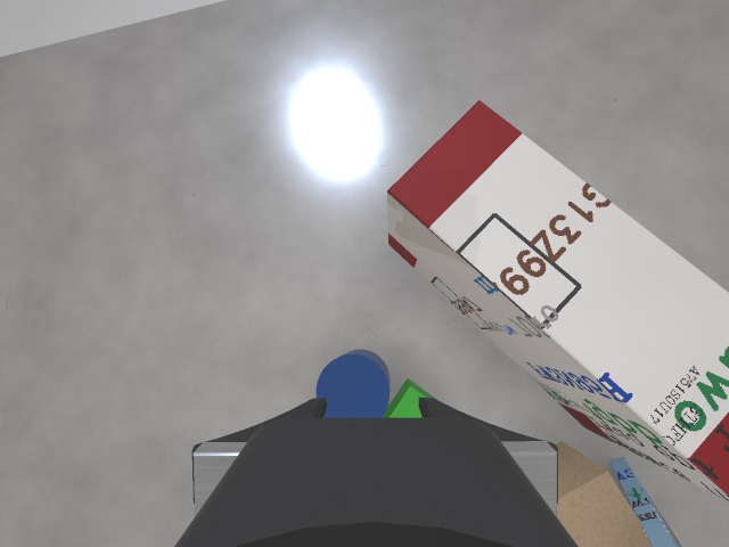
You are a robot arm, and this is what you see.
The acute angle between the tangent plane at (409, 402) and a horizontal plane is 1 degree.
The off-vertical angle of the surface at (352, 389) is 90 degrees.
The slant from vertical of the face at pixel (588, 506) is 90 degrees.
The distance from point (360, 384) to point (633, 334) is 13.1 centimetres.
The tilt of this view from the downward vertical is 11 degrees.
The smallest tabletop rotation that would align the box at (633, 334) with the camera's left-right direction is 45 degrees.
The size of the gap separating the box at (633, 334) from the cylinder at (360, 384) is 6.5 centimetres.
